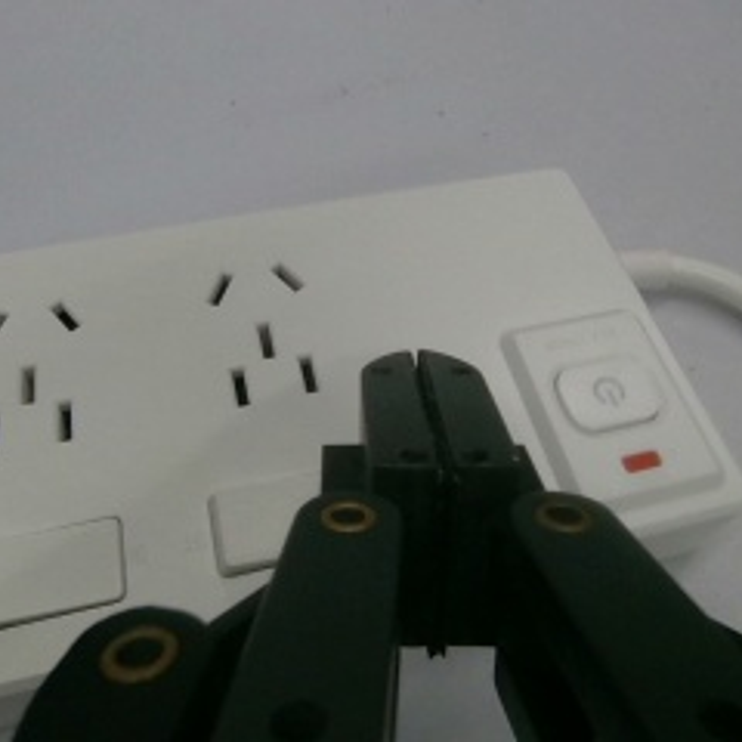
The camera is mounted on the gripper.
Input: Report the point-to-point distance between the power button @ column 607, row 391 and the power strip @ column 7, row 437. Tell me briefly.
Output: They're about 107 millimetres apart.
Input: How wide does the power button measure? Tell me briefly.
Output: 12 millimetres or so.
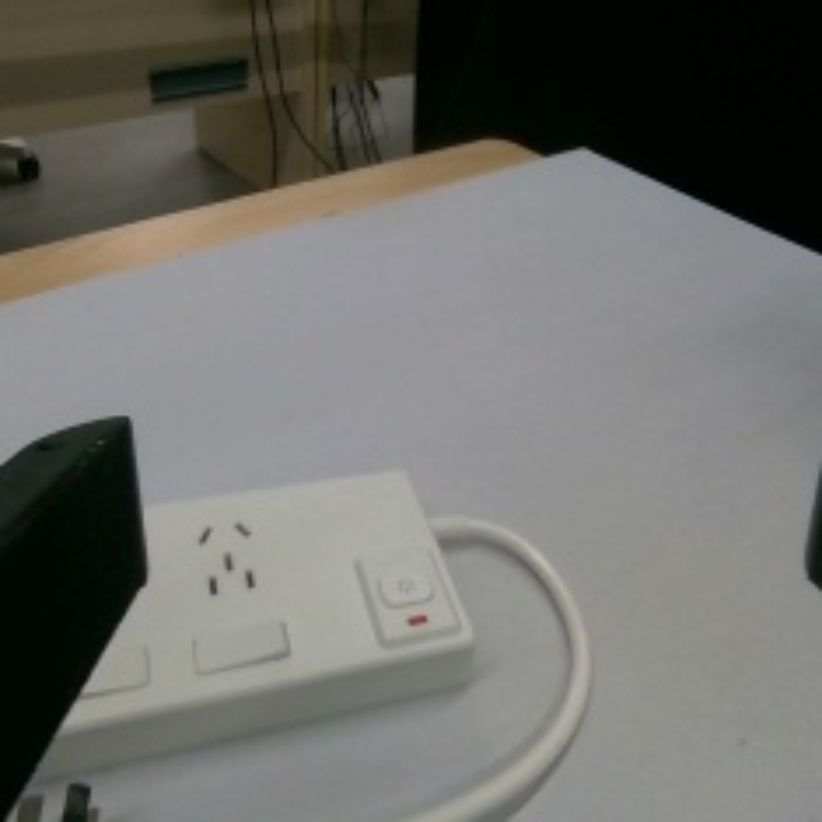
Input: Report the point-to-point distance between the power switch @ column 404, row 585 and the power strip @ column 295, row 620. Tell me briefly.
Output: They're about 39 millimetres apart.
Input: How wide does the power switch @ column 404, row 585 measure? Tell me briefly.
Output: 28 millimetres or so.
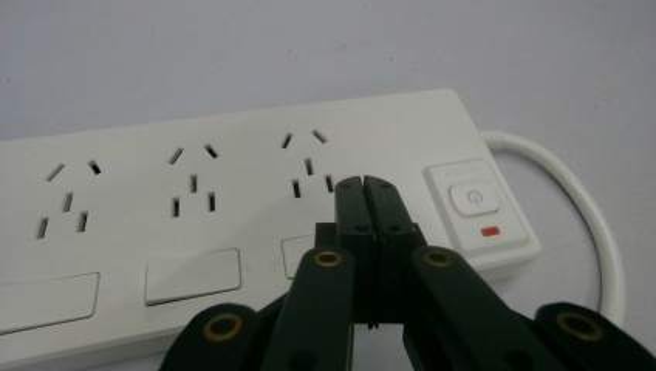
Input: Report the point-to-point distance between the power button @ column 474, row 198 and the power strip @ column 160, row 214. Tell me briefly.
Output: They're about 115 millimetres apart.
